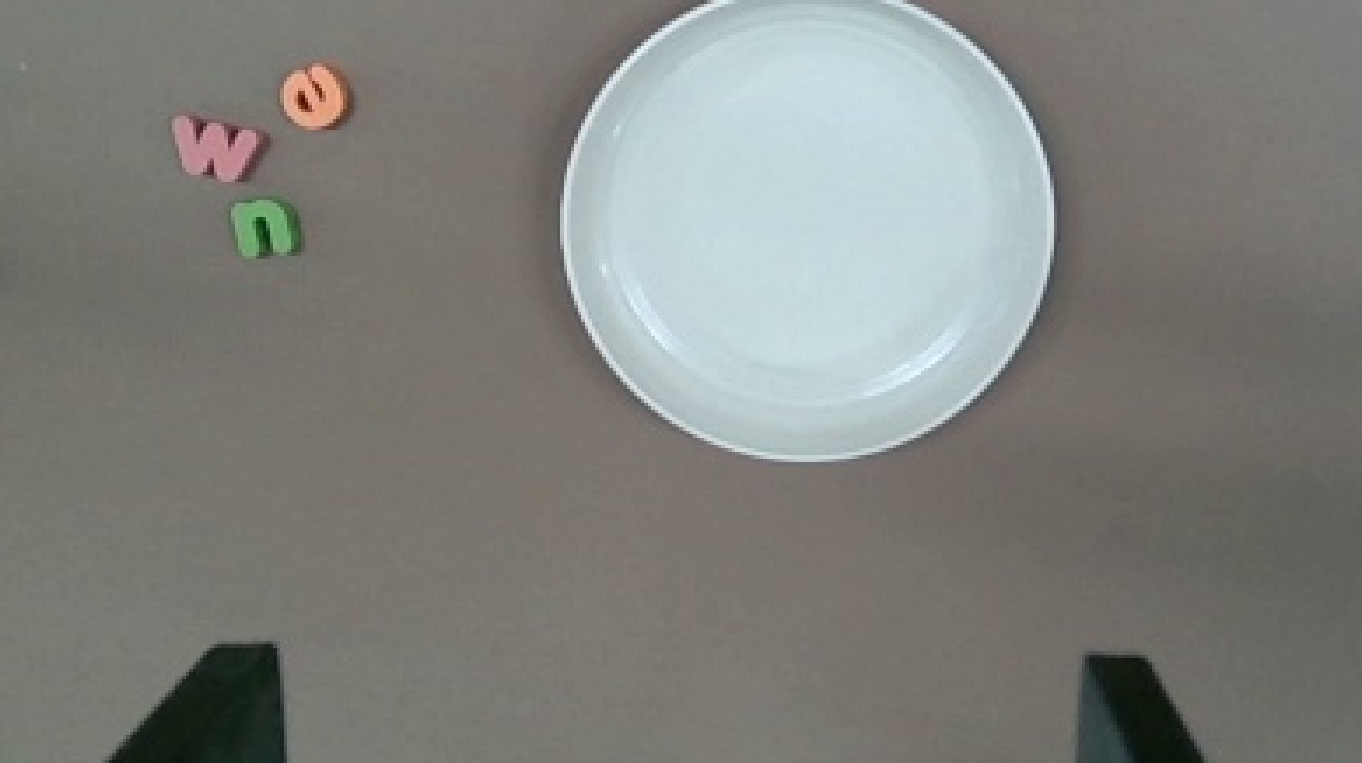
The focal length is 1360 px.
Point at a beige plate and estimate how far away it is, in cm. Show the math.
Location: (807, 225)
Edges: (561, 224), (1055, 224)
Span in pixels = 1055 - 561 = 494 px
Actual span ~ 19.9 cm
Distance = focal length * actual span / span in pixels = 1360 * 19.9 / 494 = 54.8 cm
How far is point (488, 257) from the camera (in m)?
0.58
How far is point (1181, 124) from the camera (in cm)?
55.7
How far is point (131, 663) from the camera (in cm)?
62.4
